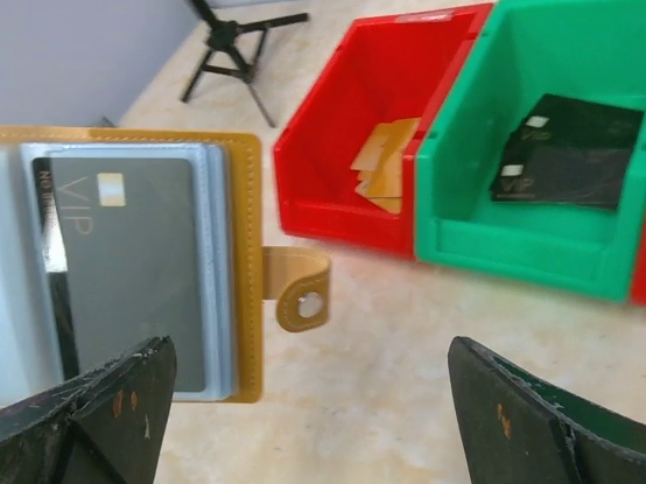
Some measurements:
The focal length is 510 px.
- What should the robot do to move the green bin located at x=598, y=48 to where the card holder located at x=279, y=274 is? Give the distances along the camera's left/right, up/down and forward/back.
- 19.5 centimeters to the left, 14.8 centimeters down and 14.0 centimeters back.
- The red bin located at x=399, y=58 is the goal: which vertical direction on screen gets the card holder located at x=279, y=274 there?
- Up.
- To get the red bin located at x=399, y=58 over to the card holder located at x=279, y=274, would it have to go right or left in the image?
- Left.
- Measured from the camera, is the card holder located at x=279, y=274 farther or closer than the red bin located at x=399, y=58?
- Closer.
